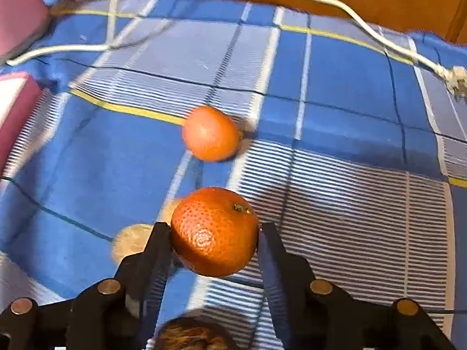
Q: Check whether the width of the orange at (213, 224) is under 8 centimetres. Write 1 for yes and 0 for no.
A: 1
